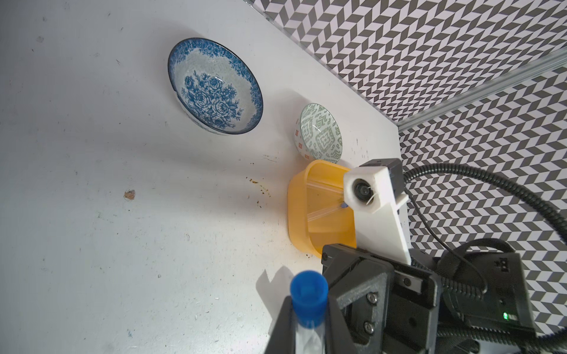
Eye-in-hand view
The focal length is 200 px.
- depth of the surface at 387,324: 0.159 meters
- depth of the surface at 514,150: 0.606 meters
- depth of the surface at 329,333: 0.070 meters
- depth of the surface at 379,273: 0.147 meters
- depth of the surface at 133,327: 0.214 meters
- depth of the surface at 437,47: 0.531 meters
